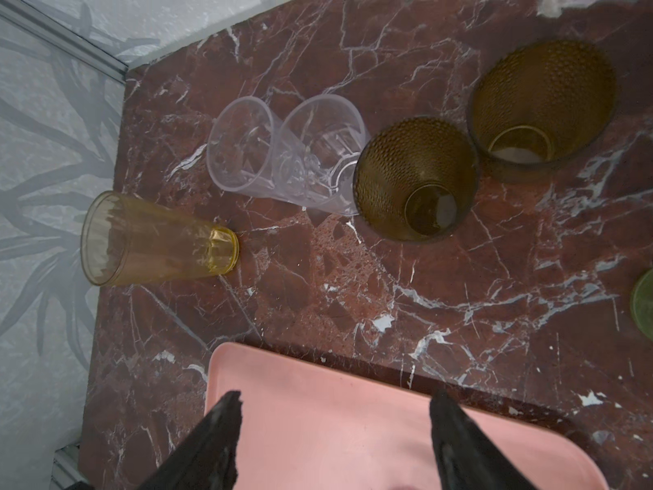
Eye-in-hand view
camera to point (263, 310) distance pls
0.340 m.
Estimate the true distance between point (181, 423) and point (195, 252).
0.248 m.
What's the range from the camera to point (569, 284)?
0.206 m.
